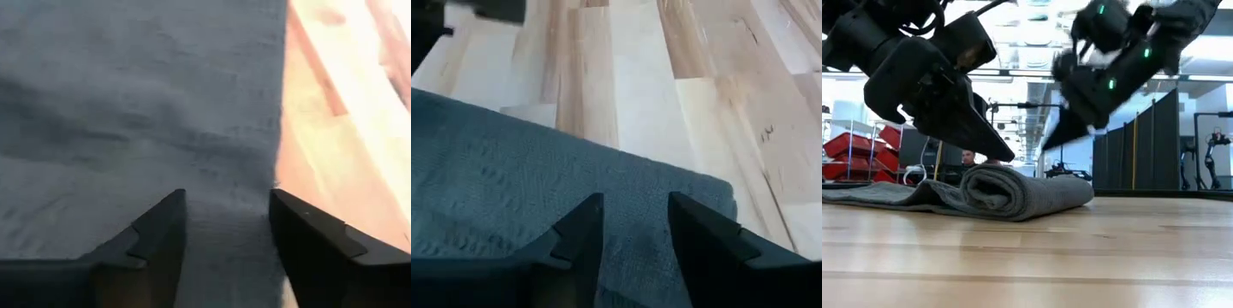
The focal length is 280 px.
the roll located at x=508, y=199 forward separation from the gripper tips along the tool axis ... 3.2 cm
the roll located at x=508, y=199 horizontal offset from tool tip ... left by 6.5 cm
